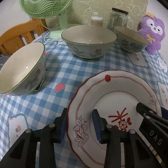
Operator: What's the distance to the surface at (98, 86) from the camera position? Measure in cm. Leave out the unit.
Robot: 13.0
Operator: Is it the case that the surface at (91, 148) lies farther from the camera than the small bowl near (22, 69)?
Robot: No.
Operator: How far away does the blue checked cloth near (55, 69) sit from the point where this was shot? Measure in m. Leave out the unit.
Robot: 0.184
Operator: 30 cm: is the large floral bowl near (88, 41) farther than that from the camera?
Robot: No.
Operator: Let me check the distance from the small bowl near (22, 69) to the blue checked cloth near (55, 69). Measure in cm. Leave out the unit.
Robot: 8.7
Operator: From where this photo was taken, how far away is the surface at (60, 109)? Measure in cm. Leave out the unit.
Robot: 13.5
